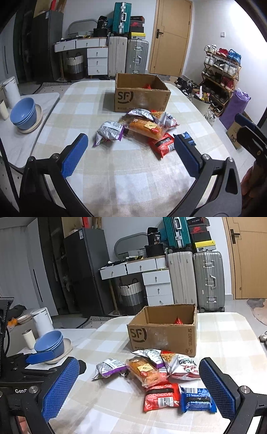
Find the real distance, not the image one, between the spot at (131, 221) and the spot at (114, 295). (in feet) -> 4.5 feet
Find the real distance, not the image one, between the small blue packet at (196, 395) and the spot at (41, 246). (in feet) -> 12.4 feet
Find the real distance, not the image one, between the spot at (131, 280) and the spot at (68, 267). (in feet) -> 4.3 feet
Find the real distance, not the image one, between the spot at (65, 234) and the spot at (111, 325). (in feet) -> 8.3 feet
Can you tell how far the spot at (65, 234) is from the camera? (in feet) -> 7.2 feet
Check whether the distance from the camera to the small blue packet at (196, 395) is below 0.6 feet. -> no
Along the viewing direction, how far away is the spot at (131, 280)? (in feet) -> 7.3 feet
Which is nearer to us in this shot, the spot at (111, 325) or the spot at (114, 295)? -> the spot at (111, 325)
